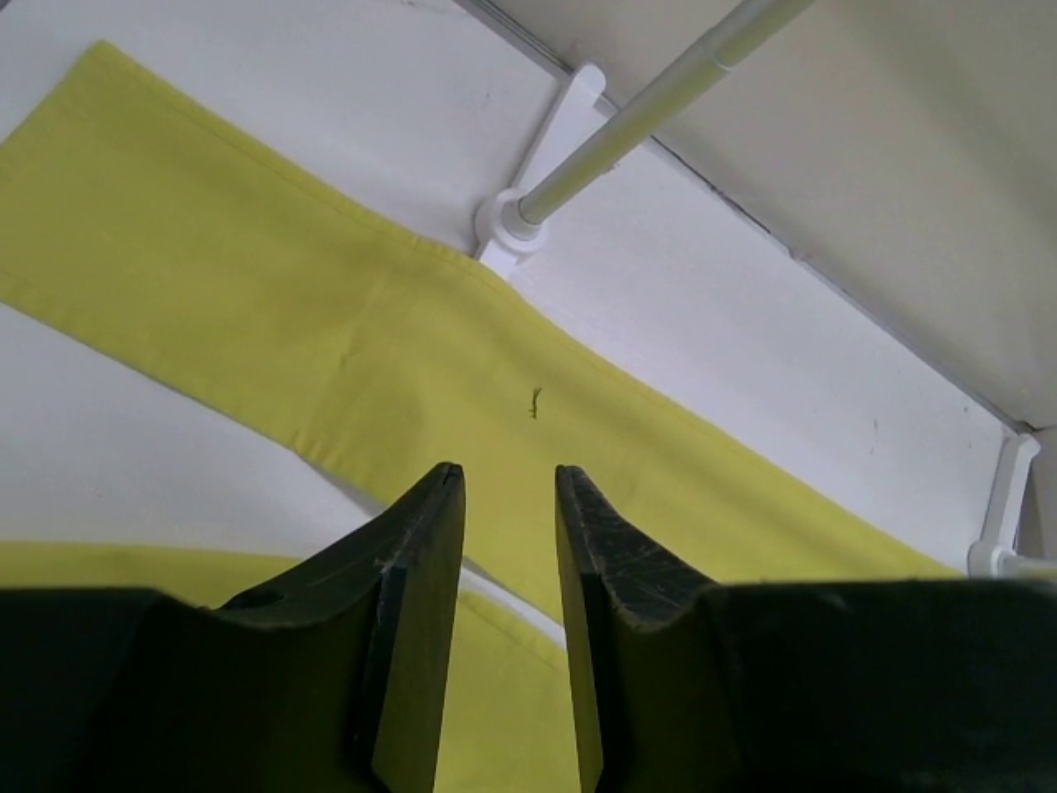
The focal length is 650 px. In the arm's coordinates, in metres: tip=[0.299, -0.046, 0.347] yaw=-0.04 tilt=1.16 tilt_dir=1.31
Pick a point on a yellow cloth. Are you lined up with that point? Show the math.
Yellow cloth: at (162, 238)
Where the gripper would land if it went straight down: (308, 524)
Error right in the image ≈ -0.107 m
Error up in the image ≈ 0.187 m
Image right, in the arm's axes = (cos(yaw), sin(yaw)) = (cos(-0.04), sin(-0.04)) = (0.999, -0.040)
Image up, in the arm's axes = (-sin(yaw), cos(yaw)) = (0.040, 0.999)
Move = error right × image right + error up × image up = -0.107 × (0.999, -0.040) + 0.187 × (0.040, 0.999) = (-0.099, 0.191) m
Goal = tip + move = (0.299, -0.046) + (-0.099, 0.191) = (0.200, 0.145) m
Distance to move = √((-0.099)² + 0.191²) = 0.215 m
Lined up (within 0.02 m)? 0.215 ≥ 0.02, so no
